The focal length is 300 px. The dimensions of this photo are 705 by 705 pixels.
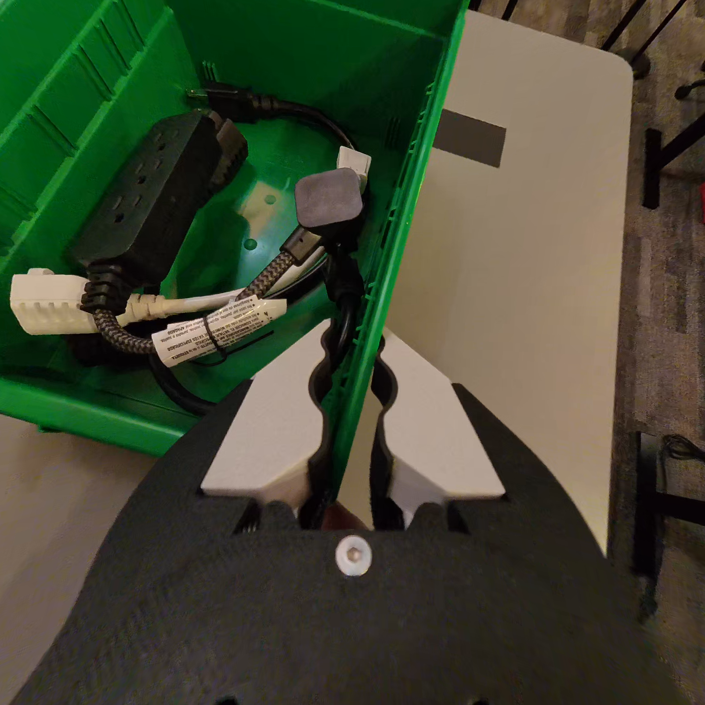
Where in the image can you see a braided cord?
(263, 278)

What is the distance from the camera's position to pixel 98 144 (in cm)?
18.1

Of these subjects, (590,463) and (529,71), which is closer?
(590,463)

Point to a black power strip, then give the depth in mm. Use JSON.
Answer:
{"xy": [148, 194], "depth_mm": 154}

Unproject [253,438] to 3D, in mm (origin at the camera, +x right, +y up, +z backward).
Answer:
(-25, -22, -75)

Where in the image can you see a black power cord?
(244, 101)

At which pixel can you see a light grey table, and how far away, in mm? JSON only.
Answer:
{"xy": [515, 267], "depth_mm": 241}

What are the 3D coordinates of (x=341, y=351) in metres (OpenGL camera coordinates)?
(-0.005, 0.000, -0.130)

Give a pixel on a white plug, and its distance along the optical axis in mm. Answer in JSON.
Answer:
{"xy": [46, 305], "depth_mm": 139}

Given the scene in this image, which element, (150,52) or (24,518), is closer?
(24,518)

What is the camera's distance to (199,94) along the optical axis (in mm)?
230

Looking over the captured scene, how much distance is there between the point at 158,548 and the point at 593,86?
483 mm

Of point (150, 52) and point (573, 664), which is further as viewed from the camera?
point (150, 52)

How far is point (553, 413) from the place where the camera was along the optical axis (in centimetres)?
21.3

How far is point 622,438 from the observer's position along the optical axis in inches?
51.24

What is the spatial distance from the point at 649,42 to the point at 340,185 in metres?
3.052

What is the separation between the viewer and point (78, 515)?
0.177m

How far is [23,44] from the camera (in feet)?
0.470

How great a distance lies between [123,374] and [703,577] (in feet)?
6.768

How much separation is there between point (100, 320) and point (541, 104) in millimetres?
408

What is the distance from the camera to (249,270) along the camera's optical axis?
214 millimetres

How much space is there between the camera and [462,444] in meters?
0.074

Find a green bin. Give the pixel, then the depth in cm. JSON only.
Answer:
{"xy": [411, 196], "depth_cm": 12.2}
